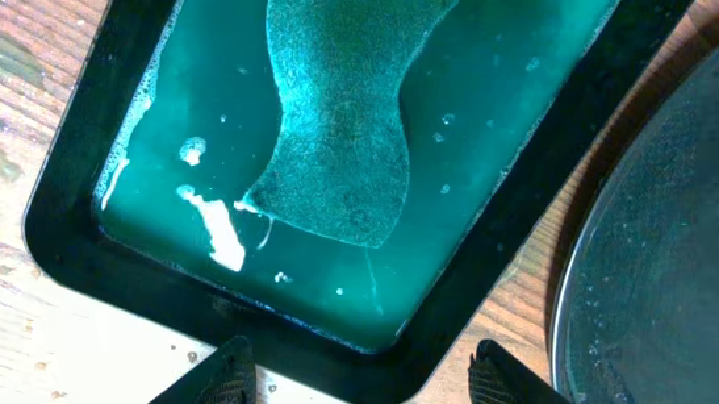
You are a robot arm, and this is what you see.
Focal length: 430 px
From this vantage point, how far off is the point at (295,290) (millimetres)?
226 mm

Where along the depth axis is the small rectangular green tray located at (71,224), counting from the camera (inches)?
7.5 in

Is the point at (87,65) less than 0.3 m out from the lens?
yes

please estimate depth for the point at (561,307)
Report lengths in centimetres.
23.3 cm

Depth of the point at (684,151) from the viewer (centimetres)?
21.7 cm

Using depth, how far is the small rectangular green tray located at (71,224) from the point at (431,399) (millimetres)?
216 mm

